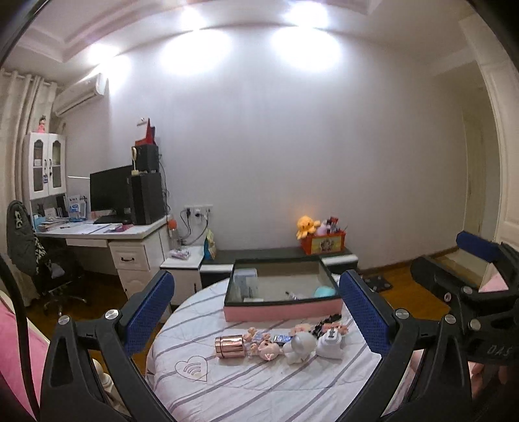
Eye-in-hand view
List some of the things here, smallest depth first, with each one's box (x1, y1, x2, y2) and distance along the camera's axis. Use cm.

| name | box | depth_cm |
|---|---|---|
| pink doll figurine | [258, 340, 281, 361] | 29.2 |
| rose gold cylinder | [215, 335, 245, 358] | 29.4 |
| teal object | [314, 286, 336, 298] | 44.1 |
| pink box | [223, 255, 344, 322] | 53.1 |
| white desk | [37, 217, 169, 298] | 107.2 |
| black computer tower | [128, 172, 166, 225] | 125.4 |
| black computer monitor | [90, 165, 133, 223] | 135.6 |
| red storage box | [300, 231, 346, 255] | 143.0 |
| yellow plush toy | [296, 215, 321, 240] | 145.1 |

